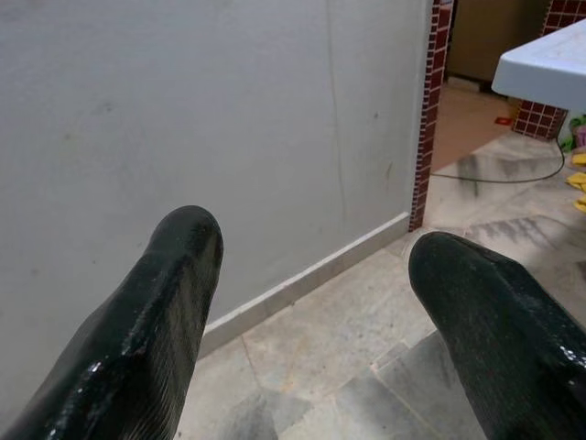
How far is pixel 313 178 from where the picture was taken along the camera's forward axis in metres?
0.968

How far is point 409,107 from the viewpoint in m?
1.055

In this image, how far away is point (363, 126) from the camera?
98.4 centimetres

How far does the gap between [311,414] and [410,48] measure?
37.15 inches

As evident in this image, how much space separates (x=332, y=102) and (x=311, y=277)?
515 millimetres

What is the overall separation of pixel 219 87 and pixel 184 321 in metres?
0.721

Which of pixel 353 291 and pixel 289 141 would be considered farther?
pixel 353 291

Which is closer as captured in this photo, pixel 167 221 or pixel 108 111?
pixel 167 221

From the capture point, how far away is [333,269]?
117.8cm

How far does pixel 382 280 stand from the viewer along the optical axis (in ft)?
3.859

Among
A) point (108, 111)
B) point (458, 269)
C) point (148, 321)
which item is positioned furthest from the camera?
point (108, 111)

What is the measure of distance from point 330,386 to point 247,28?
2.722ft

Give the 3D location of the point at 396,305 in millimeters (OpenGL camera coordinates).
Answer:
(294, -250, -1094)

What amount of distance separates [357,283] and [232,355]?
43.2 cm

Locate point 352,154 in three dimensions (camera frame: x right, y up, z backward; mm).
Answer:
(150, 178, -1010)

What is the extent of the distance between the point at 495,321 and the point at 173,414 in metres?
0.063

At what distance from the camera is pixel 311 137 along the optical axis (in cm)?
90.5

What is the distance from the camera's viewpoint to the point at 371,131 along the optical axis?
101.1cm

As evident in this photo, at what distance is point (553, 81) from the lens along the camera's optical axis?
0.442 meters

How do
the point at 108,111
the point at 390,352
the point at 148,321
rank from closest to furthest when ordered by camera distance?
the point at 148,321, the point at 108,111, the point at 390,352

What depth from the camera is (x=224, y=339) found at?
1.036 meters

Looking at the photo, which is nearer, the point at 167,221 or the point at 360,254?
the point at 167,221

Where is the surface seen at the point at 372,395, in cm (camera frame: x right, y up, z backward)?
(18.5, -42.7, -91.0)
